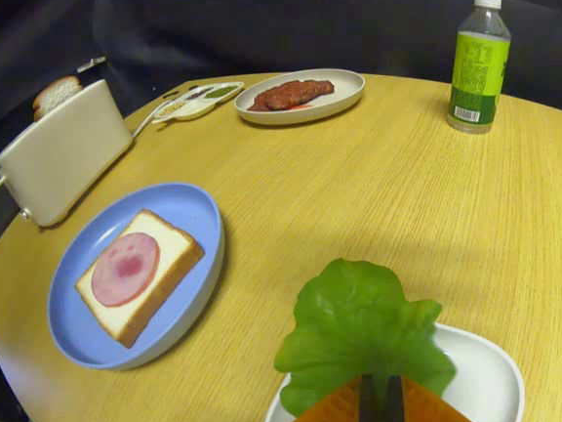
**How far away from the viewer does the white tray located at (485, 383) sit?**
5.2 inches

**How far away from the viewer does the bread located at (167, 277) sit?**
9.2 inches

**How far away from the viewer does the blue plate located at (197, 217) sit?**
11.6 inches

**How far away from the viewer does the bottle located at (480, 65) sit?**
10.8 inches

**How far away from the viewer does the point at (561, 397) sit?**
4.1 inches

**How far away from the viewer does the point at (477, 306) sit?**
7.0 inches

